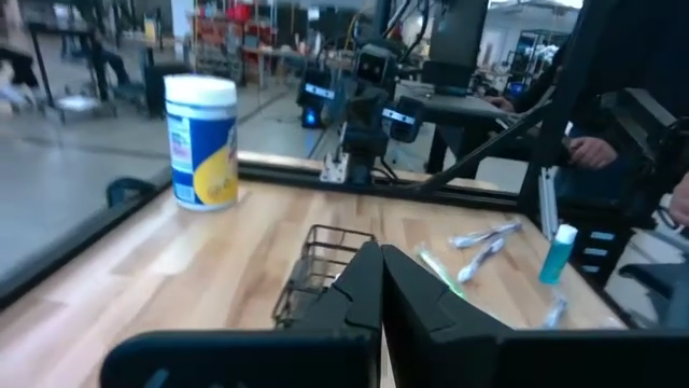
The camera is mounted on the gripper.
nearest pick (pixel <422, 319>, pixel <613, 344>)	Pixel <613, 344>
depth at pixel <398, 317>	7.9cm
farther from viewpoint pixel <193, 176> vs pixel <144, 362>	Pixel <193, 176>
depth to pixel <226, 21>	383.4cm
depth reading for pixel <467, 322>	6.0cm
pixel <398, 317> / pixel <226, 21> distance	445.7cm
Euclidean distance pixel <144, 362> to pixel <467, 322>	4.8cm
